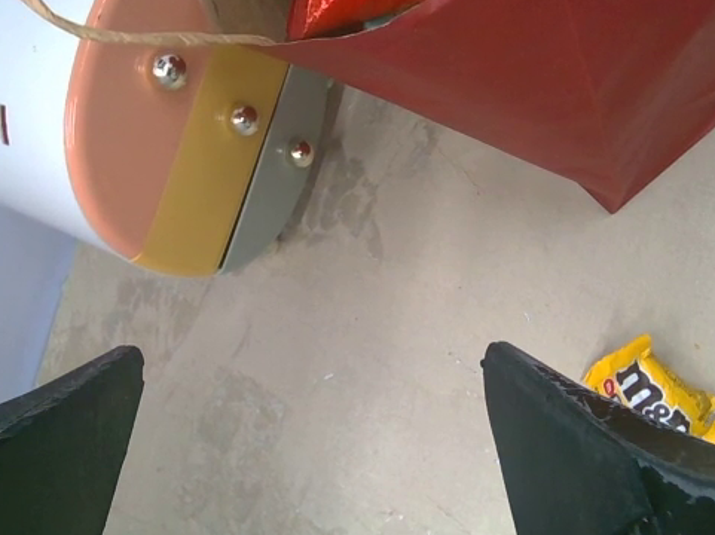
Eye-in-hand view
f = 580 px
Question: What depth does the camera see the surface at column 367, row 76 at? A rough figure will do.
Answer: It's 258 mm away.

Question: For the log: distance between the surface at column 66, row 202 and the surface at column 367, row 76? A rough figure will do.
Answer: Straight line: 185 mm.

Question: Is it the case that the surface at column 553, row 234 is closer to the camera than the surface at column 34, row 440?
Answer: nope

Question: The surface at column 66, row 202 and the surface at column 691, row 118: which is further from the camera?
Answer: The surface at column 691, row 118, it's more distant.

